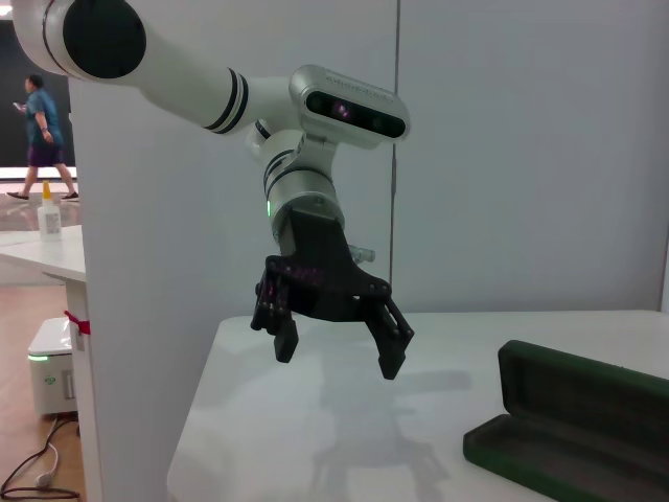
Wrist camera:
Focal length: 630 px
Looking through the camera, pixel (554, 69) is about 0.775 m away.
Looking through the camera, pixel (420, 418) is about 0.536 m away.
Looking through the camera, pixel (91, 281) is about 0.784 m away.
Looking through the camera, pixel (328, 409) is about 0.547 m away.
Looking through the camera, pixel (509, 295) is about 0.850 m away.
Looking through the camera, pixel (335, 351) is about 0.677 m away.
